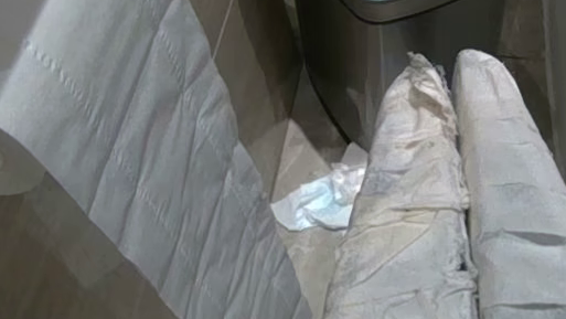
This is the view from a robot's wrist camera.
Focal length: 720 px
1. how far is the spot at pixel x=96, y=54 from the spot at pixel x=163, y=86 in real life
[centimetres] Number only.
5.1
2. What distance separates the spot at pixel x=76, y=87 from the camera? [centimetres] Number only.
22.2
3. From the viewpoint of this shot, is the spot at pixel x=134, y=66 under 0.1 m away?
No.
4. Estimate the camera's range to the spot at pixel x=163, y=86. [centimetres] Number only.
28.0
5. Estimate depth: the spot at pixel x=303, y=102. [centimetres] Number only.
92.0
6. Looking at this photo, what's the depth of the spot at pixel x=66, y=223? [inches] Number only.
16.4
